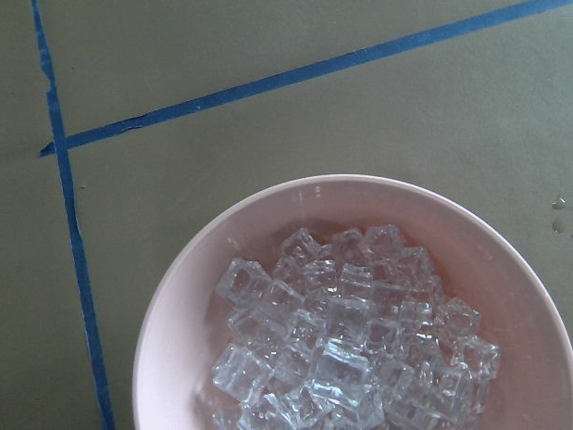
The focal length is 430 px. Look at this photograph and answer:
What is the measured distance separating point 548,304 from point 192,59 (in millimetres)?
281

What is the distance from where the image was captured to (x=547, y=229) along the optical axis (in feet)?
0.931

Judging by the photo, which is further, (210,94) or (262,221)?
(210,94)

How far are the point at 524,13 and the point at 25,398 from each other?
0.458m

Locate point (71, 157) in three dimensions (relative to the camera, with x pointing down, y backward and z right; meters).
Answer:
(-0.045, -0.333, -0.167)

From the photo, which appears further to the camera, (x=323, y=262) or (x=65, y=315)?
(x=65, y=315)

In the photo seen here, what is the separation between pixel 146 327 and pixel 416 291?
0.497 feet

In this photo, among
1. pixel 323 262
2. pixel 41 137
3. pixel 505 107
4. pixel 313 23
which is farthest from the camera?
pixel 41 137

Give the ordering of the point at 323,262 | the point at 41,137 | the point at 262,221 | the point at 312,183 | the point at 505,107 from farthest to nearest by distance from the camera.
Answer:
1. the point at 41,137
2. the point at 505,107
3. the point at 323,262
4. the point at 262,221
5. the point at 312,183

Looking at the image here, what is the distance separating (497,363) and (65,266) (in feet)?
0.992

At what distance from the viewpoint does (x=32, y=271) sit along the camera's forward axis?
12.98 inches

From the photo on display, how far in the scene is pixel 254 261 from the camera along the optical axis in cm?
26.6

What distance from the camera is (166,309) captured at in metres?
0.221

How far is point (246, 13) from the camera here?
12.73 inches

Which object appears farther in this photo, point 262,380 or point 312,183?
point 262,380

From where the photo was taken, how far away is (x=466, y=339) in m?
0.243

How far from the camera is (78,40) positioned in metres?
0.340

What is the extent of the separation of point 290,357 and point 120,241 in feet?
0.523

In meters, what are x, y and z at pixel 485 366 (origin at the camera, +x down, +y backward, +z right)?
(0.084, -0.238, 0.110)

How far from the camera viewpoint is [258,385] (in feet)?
0.805

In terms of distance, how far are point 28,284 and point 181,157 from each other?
0.155m

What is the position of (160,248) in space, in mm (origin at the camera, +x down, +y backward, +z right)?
(25, -318, -93)

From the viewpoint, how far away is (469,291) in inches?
9.63
